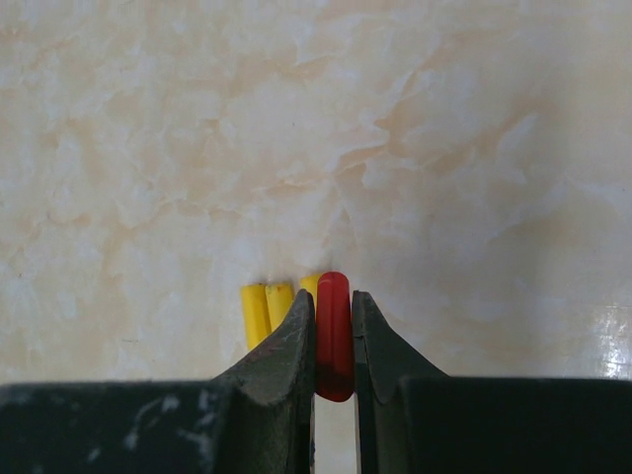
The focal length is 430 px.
Relative to the camera, the short red plastic cap located at (334, 341) sits at a depth of 11.9 cm.
Measured from the camera, the surface at (176, 264) is 22.6 cm away.
The surface at (318, 421) lies at roughly 18.5 cm from the camera.
Of the two, the surface at (3, 359) and the surface at (552, 205), the one nearest the camera is the surface at (552, 205).
From the viewpoint, the surface at (190, 121) is farther than the surface at (384, 303) by approximately 5.1 cm.
